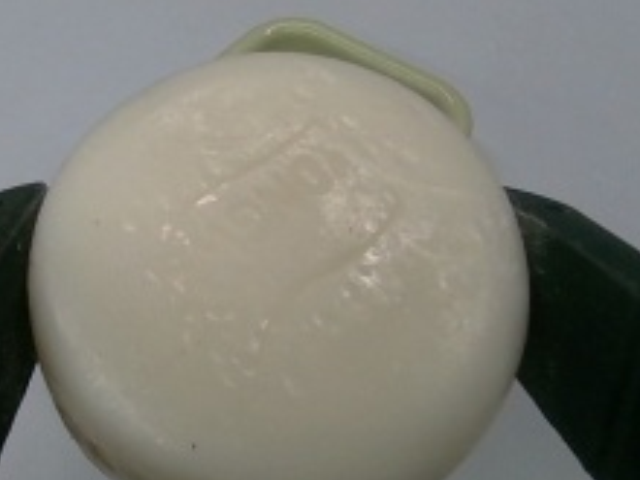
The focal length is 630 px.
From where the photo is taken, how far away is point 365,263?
76 mm

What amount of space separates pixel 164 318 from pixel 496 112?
8.04 inches

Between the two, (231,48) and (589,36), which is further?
(589,36)

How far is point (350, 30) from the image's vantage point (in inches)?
10.67

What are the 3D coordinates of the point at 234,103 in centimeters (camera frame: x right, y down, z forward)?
(-1.2, -1.8, 8.3)

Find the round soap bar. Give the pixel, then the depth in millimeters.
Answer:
(280,292), 73 millimeters

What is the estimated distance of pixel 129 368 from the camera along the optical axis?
6.9 centimetres

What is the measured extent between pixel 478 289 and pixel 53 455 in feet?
0.471

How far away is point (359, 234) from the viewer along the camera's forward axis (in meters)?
0.077

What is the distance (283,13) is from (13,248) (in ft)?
0.733

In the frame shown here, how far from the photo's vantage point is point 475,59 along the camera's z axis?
264mm

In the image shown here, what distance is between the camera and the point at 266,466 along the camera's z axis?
0.223ft

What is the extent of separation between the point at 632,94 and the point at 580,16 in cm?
4.6

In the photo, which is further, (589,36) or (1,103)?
(589,36)

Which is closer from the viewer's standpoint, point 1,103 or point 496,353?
point 496,353

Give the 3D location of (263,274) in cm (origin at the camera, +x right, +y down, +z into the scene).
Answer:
(-0.7, 0.4, 7.4)

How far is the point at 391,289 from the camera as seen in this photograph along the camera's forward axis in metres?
0.076

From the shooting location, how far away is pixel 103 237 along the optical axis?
7.4cm
